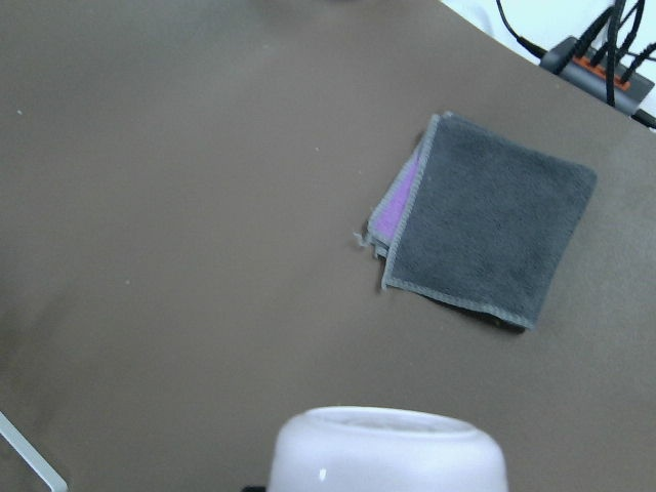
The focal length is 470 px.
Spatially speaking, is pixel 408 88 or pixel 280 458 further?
pixel 408 88

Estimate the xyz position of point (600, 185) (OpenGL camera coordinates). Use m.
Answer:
(0.191, 0.042, -0.334)

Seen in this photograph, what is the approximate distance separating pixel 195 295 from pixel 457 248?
0.656 feet

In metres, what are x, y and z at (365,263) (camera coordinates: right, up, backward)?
(0.027, -0.014, -0.351)

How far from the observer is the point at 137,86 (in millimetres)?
426

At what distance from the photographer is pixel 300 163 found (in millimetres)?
380

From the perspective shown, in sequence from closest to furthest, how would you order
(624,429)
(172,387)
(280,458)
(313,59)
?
1. (280,458)
2. (624,429)
3. (172,387)
4. (313,59)

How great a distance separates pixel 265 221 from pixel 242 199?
0.029 metres

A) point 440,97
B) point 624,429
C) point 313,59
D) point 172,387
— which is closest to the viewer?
point 624,429

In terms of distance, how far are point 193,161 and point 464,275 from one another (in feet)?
0.777

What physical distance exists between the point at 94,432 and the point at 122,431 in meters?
0.022

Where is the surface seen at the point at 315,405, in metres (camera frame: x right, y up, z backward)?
(-0.010, -0.112, -0.330)

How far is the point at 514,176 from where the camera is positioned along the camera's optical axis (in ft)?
1.107

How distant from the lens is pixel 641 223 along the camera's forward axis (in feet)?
1.062

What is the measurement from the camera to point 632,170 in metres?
0.333

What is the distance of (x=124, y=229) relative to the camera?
392 mm

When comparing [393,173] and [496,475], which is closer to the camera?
[496,475]

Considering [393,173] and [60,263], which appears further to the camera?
[60,263]

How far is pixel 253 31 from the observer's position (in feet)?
1.376

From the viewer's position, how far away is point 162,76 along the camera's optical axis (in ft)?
1.391

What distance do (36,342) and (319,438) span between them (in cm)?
36.2

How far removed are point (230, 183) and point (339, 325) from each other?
5.75 inches

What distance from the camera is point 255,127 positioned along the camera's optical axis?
1.296ft
